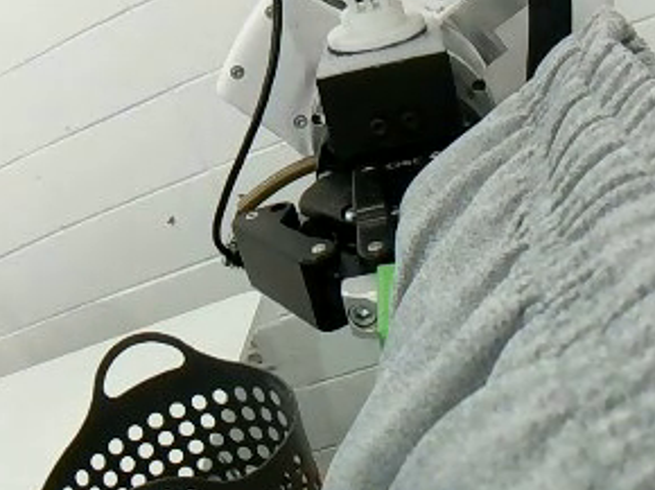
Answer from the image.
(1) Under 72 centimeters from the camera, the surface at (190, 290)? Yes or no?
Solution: No
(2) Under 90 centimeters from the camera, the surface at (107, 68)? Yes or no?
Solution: No
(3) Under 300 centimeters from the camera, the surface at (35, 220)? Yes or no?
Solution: Yes
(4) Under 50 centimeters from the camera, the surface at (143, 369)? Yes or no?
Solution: No
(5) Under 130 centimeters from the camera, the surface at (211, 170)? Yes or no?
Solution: No
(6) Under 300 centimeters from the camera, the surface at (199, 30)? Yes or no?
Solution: Yes
